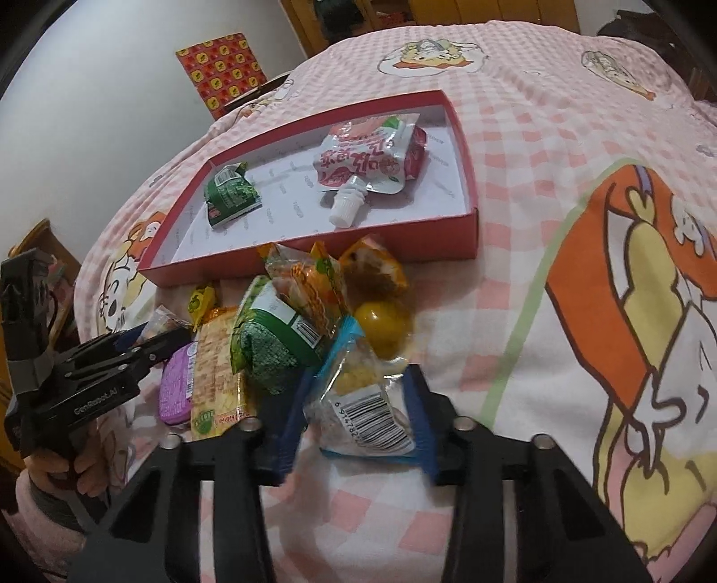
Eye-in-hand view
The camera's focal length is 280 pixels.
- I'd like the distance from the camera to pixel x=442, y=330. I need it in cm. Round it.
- 12 centimetres
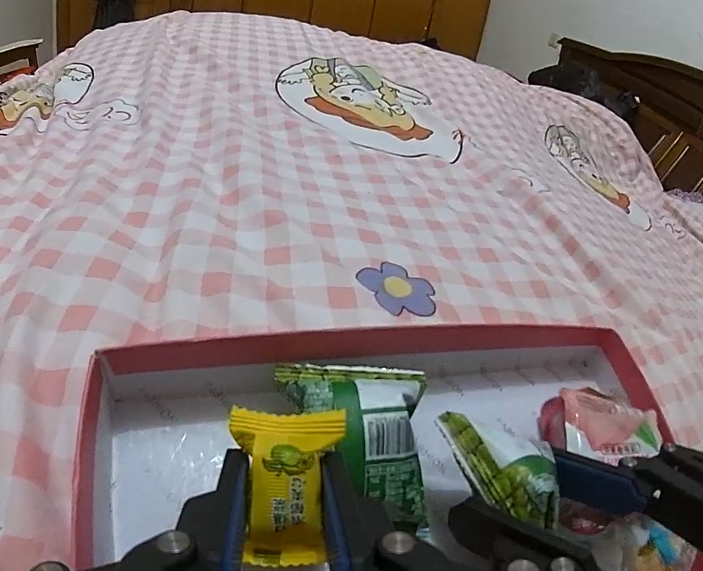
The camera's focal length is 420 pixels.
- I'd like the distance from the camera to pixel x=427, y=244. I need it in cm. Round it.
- 32 centimetres
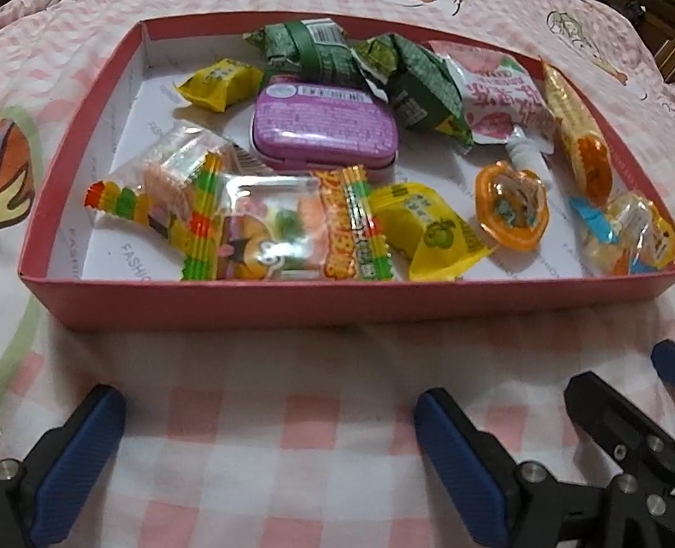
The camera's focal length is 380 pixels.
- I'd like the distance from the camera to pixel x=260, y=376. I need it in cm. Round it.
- 10 centimetres
